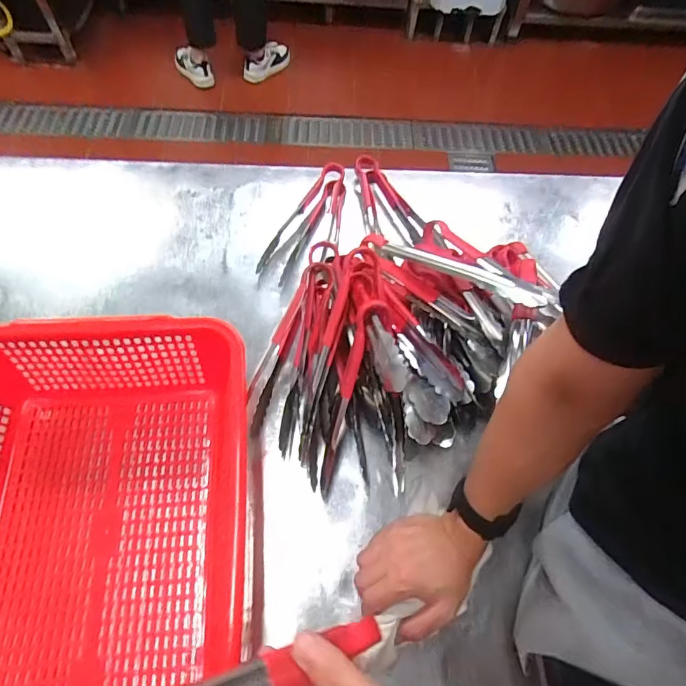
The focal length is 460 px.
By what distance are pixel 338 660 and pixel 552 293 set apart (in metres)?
0.402

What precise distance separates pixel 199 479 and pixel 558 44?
260.8cm

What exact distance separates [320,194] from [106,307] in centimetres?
38.2

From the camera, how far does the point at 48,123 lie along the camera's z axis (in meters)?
1.920

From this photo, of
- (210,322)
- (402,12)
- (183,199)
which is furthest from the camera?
(402,12)

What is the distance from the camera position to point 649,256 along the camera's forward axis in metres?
0.241

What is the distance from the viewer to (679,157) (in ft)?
0.670

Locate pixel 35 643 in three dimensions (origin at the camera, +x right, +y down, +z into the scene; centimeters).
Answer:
(-32.1, 31.4, 48.3)

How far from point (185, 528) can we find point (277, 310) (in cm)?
31.3

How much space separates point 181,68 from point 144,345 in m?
2.016

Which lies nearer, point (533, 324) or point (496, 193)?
point (533, 324)

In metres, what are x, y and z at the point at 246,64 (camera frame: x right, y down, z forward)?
(-0.422, -1.213, 2.013)

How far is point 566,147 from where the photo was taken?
1746mm

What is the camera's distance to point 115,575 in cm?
51.9

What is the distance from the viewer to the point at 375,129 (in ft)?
6.133

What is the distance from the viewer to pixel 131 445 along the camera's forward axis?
0.585 metres

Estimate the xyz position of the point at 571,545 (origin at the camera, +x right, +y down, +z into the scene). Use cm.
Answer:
(23.0, 20.3, 46.4)

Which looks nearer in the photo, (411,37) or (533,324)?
(533,324)

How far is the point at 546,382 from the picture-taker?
343 mm

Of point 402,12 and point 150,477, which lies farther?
point 402,12

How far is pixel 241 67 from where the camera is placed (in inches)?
79.31

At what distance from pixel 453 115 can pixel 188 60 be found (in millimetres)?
1400

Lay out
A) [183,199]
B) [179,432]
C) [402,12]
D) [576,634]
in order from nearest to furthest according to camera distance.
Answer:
[576,634]
[179,432]
[183,199]
[402,12]
